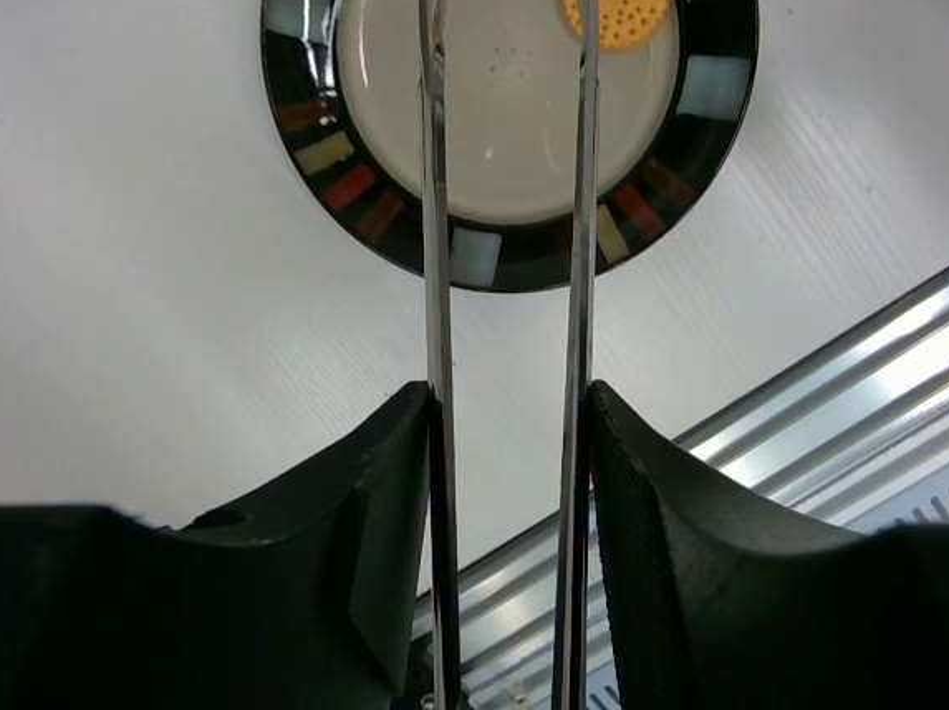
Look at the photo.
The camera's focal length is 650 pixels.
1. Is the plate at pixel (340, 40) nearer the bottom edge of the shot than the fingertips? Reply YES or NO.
NO
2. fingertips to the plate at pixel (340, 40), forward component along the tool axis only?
21.1 cm
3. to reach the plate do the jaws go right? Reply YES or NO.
NO
